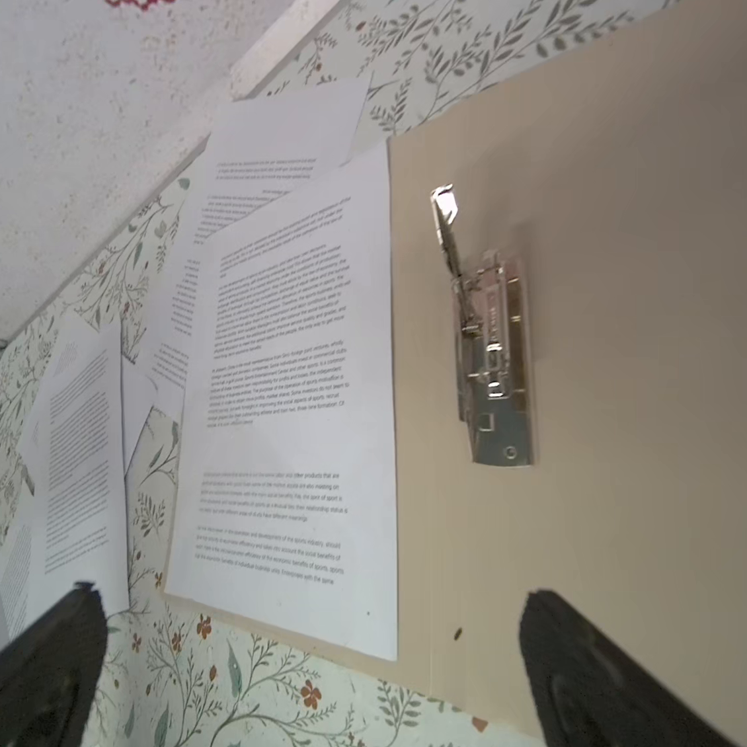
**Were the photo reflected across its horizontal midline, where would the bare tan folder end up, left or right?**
right

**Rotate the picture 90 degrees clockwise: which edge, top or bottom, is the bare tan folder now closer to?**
bottom

